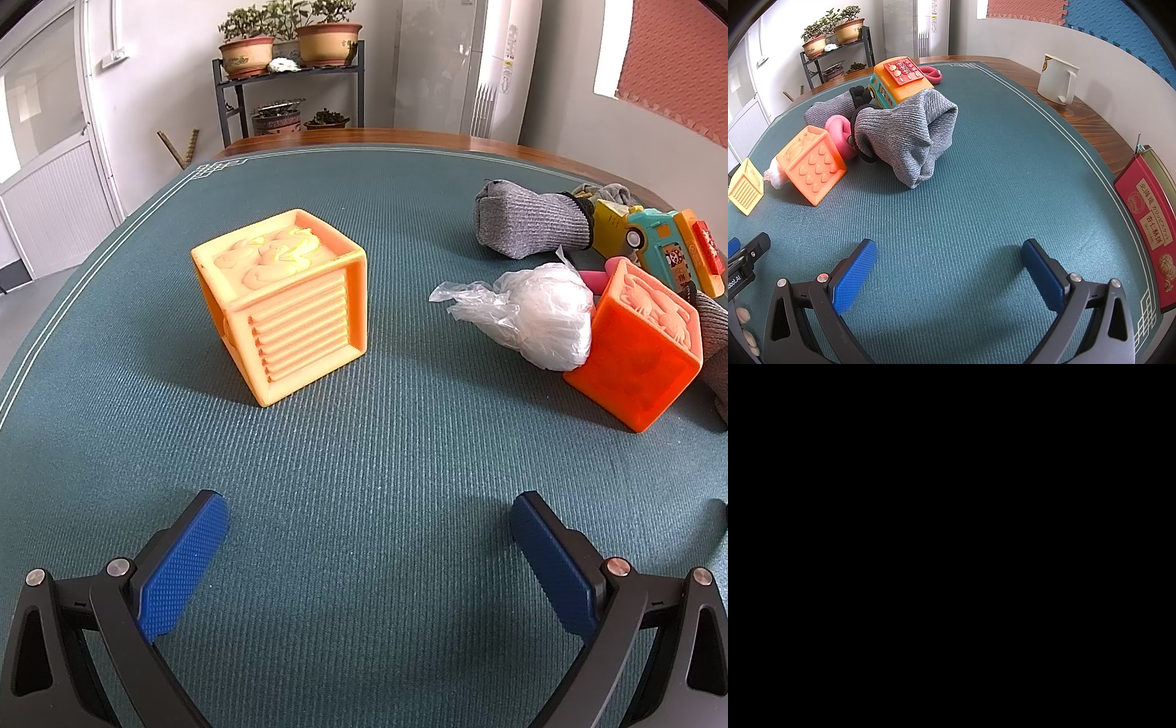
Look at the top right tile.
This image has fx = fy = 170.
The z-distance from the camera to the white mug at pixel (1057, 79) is 0.236 m.
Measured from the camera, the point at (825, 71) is 0.899 m away.
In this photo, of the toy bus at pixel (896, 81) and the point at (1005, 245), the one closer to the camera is the point at (1005, 245).
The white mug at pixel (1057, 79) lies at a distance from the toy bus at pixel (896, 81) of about 0.306 m.
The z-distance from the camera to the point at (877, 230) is 0.119 m.
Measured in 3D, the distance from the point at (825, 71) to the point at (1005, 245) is 1.685 m.
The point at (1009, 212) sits 0.127 m from the camera.
